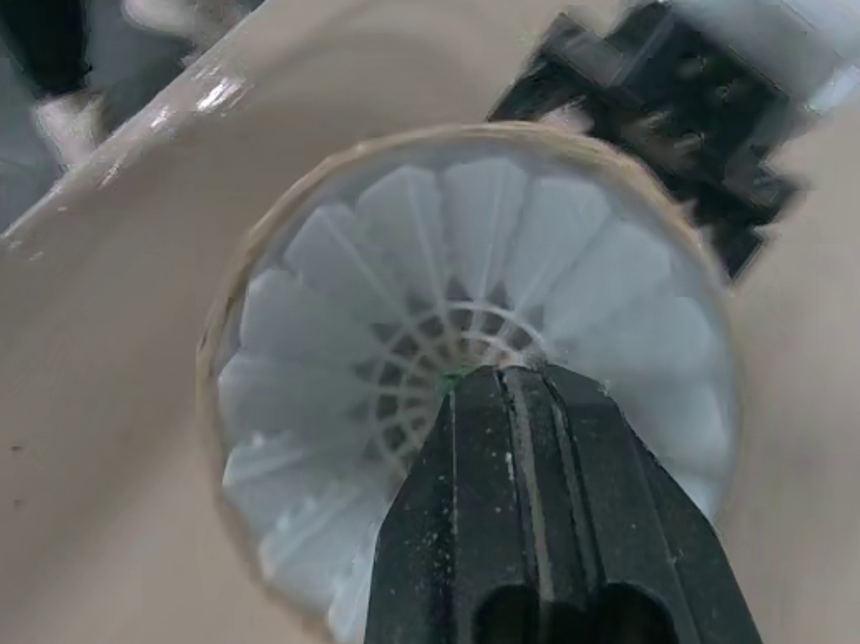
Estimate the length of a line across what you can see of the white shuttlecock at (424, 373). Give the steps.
Physical size ≈ 8.4 cm
Opposite edges: (214, 452), (717, 265)
Apparent size = √((717 − 214)² + (452 − 265)²) = 537 px
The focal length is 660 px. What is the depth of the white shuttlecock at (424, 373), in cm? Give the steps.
Depth = focal length × physical size ÷ apparent size = 660 × 8.4 ÷ 537 = 10.3 cm
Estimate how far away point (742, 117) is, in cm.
15.1
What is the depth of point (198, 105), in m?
0.26
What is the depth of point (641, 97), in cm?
15.0
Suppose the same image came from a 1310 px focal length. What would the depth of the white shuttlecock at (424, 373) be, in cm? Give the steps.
Depth = focal length × physical size ÷ apparent size = 1310 × 8.4 ÷ 537 = 20.5 cm
